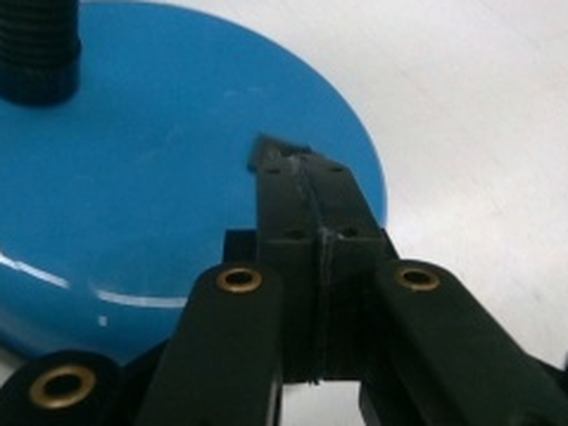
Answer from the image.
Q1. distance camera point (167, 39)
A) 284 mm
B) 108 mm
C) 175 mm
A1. C) 175 mm

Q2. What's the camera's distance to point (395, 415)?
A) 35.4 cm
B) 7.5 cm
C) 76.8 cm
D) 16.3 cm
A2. B) 7.5 cm

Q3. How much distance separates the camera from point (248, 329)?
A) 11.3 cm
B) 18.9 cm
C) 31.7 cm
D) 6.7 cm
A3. D) 6.7 cm

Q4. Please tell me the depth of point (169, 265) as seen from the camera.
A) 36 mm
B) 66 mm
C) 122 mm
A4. C) 122 mm

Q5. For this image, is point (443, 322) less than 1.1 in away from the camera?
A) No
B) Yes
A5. A) No

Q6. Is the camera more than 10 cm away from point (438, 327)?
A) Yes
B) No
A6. B) No

